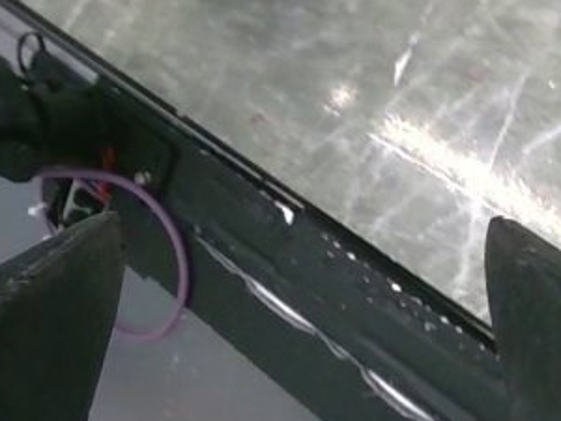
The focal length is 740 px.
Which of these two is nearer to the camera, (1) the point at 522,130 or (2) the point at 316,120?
(1) the point at 522,130

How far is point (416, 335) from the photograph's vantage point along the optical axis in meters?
0.479

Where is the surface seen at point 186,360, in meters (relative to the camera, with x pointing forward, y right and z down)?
(0.603, -0.074, 0.118)

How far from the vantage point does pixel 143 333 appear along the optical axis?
2.065ft

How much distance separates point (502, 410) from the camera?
1.470 ft

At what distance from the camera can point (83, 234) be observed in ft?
0.436

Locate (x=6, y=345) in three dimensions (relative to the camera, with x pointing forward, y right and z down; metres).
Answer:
(0.101, -0.036, 0.018)

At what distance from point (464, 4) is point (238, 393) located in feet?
1.079

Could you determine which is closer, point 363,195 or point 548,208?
point 548,208

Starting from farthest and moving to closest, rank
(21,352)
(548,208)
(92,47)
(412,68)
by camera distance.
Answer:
(92,47)
(412,68)
(548,208)
(21,352)

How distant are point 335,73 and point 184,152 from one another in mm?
151

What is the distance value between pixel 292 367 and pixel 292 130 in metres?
0.170

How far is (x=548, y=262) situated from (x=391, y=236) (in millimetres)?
374

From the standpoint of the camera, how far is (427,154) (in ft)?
1.526

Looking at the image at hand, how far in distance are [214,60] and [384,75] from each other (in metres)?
0.151

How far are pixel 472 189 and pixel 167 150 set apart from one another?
0.835 feet

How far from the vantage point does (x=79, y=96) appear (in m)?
0.618

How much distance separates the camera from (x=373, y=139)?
0.488 metres

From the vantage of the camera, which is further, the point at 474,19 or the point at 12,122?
the point at 12,122

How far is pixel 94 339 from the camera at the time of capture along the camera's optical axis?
5.44 inches

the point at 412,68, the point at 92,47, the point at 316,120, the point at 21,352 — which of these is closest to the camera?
the point at 21,352

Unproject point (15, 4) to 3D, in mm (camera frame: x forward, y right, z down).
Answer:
(711, -256, -199)

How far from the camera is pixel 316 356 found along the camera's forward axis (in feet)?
1.719
